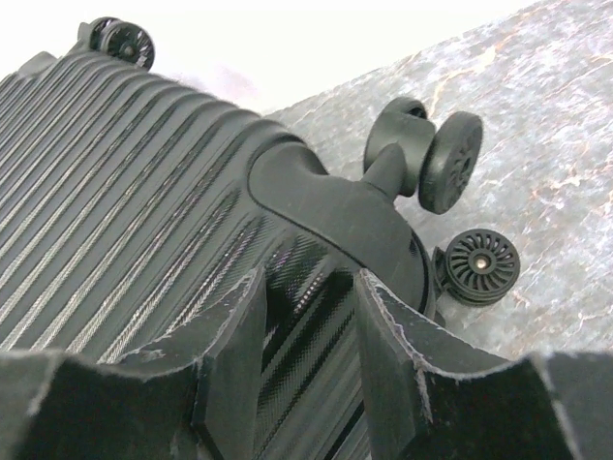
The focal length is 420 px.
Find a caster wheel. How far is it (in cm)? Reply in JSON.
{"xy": [127, 44], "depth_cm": 36.9}
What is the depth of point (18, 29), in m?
0.446
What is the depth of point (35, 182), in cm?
28.3
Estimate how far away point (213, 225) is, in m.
0.243
